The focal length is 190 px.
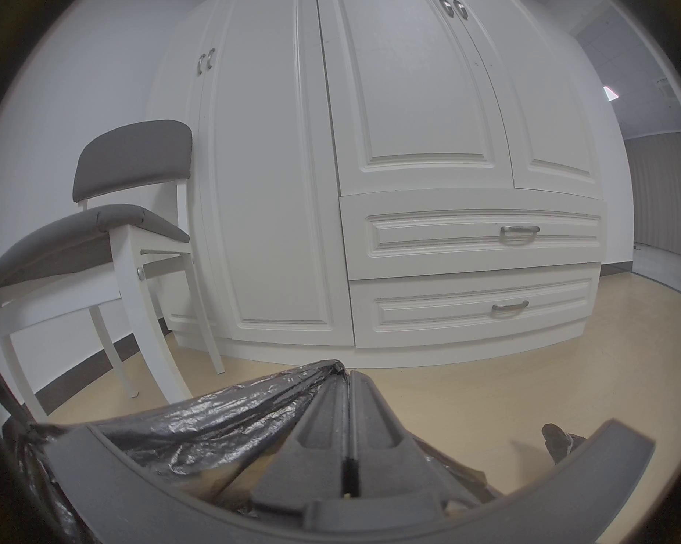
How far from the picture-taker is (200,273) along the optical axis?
51.4 centimetres

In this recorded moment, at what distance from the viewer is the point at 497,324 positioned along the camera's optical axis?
1.258 feet

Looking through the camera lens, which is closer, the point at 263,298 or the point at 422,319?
the point at 422,319

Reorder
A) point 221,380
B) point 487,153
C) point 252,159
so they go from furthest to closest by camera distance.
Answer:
point 221,380 > point 252,159 > point 487,153

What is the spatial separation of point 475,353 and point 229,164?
2.720ft

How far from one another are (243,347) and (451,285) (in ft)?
2.068

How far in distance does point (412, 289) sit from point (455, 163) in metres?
0.290

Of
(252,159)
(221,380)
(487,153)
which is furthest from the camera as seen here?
(221,380)

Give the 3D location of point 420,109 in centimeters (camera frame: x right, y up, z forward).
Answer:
(17.1, 35.2, 31.6)

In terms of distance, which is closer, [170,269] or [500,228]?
[500,228]

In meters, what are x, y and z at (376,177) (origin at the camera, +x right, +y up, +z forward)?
(0.075, 0.196, 0.368)

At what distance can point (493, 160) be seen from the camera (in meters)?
0.310

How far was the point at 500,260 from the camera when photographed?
0.343 m

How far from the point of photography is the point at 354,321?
452 mm

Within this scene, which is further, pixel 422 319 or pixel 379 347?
pixel 379 347

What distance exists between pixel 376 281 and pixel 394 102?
1.319ft

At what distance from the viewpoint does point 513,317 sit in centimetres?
37.2

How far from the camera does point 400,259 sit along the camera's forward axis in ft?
1.278

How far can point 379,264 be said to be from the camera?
402mm

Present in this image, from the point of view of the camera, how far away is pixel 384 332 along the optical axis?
1.454 ft

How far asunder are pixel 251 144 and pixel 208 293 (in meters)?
0.449

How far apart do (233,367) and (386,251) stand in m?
0.589

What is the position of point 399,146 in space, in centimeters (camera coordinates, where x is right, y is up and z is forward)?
(12.1, 26.2, 34.6)
